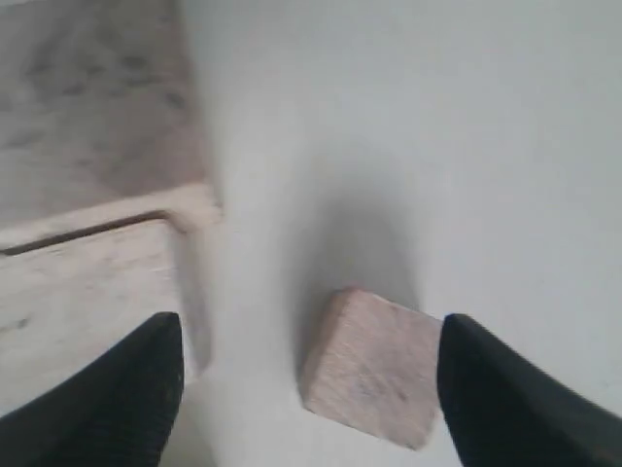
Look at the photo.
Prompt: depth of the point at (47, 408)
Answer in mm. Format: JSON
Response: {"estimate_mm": 75}

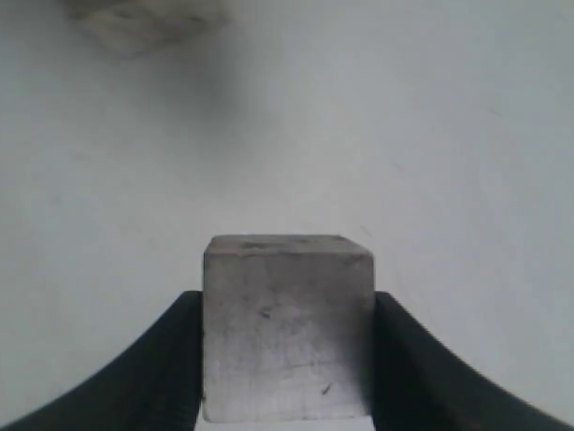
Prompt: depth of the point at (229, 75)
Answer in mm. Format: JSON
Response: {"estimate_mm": 193}

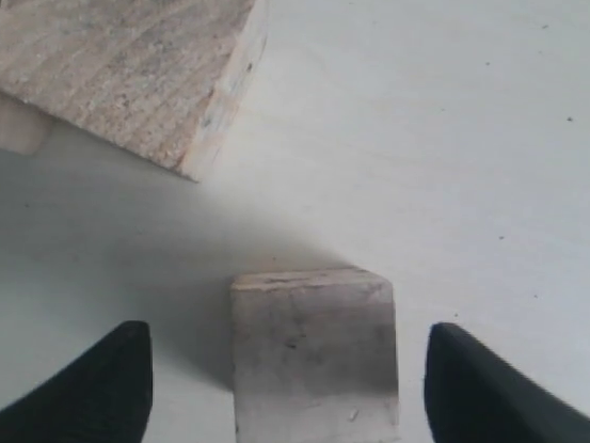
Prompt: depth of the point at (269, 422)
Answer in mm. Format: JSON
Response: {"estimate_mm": 114}

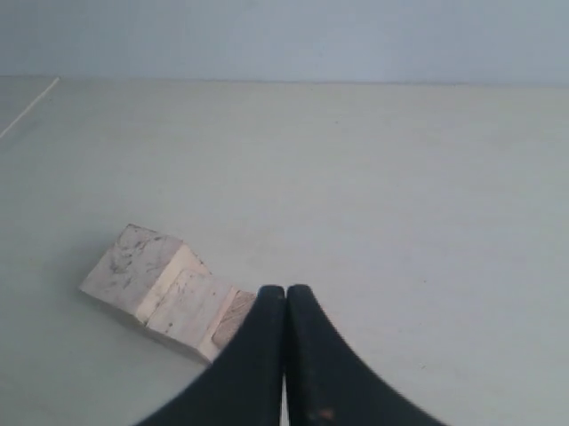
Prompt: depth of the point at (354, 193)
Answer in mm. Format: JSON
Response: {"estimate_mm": 495}

